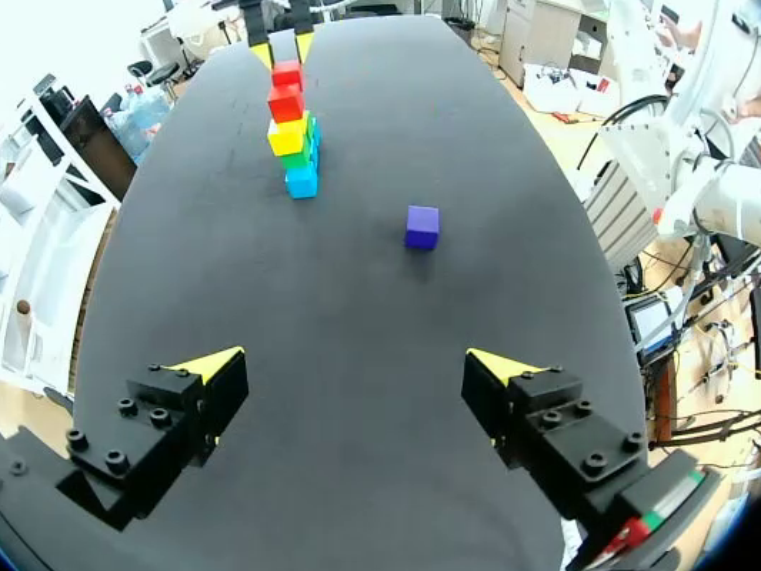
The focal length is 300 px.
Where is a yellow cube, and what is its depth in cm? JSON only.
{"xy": [284, 136], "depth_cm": 28.3}
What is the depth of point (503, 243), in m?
0.289
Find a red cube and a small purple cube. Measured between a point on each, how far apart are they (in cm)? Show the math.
Red cube: pixel (287, 104), depth ≈ 26.9 cm
Small purple cube: pixel (423, 219), depth ≈ 28.0 cm
Difference across the image ≈ 17.3 cm
Depth difference = 28.0 - 26.9 = 1.1 cm
Distance = sqrt(difference across the image^2 + depth difference^2) = sqrt(17.3^2 + 1.1^2) = 17.3 cm
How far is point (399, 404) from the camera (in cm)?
22.3
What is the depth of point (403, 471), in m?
0.191
